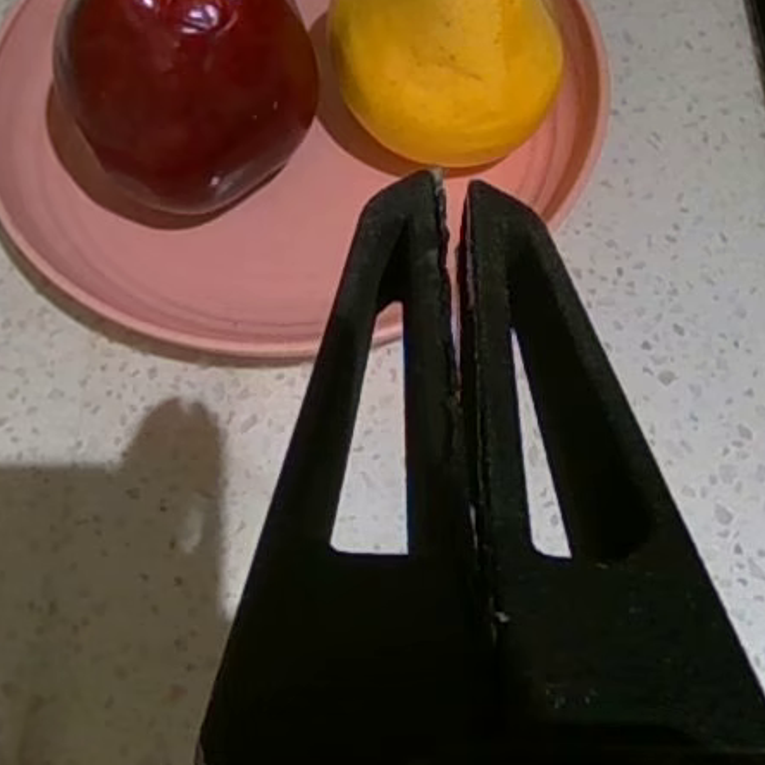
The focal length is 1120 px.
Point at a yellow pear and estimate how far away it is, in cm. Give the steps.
Location: (447, 33)
Edge pixels: (333, 54), (553, 12)
Size in the image = sqrt((553 - 333)^2 + (54 - 12)^2) = 224 px
Actual size: about 6.3 cm
Depth = focal length * actual size / size in the image = 1120 * 6.3 / 224 = 31.5 cm
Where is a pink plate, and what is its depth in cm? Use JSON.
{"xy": [257, 271], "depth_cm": 32.9}
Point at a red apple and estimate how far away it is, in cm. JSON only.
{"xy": [180, 61], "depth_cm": 28.2}
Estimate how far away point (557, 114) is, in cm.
35.3
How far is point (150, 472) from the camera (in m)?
0.30
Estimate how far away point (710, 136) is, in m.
0.36
